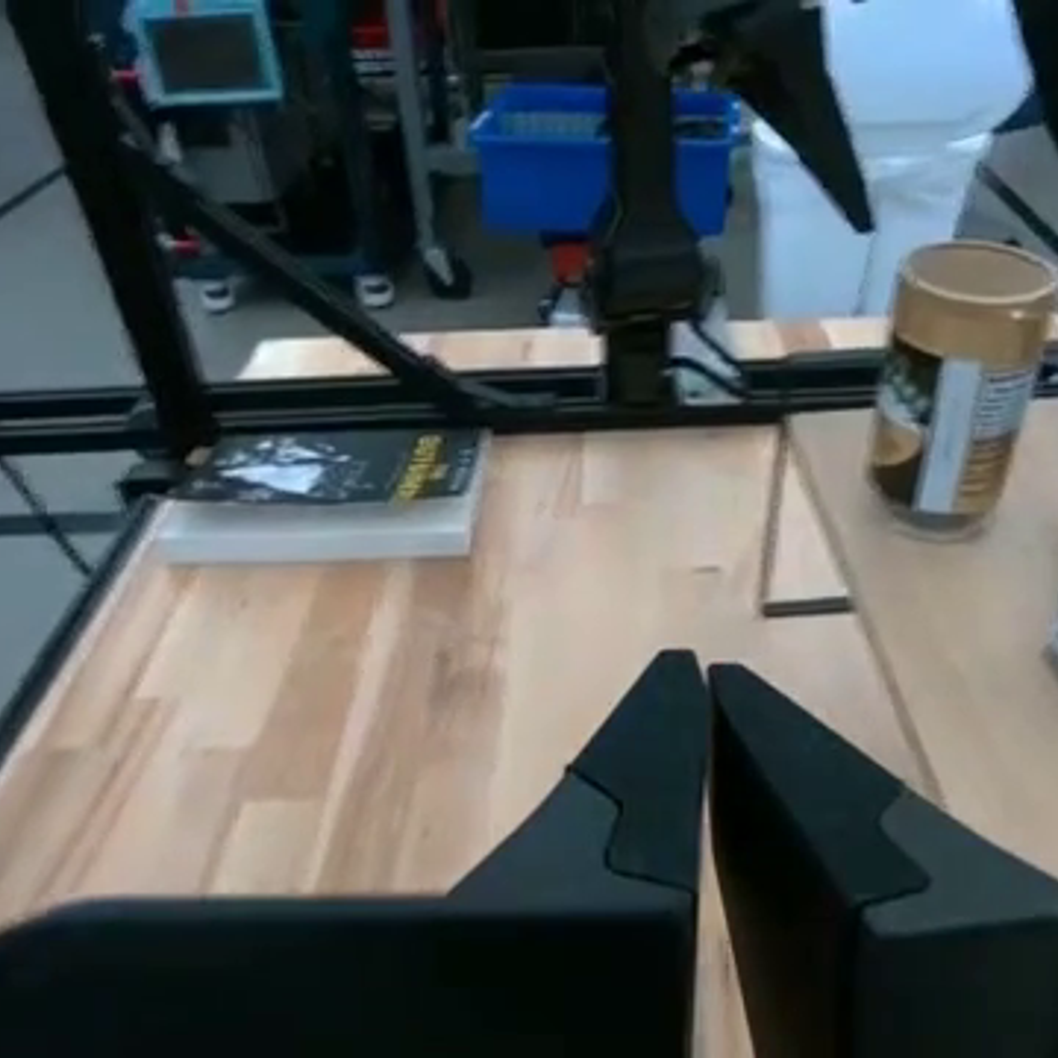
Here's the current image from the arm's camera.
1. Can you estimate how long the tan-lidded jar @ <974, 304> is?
0.117 m.
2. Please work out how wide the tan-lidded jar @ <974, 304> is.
0.056 m.
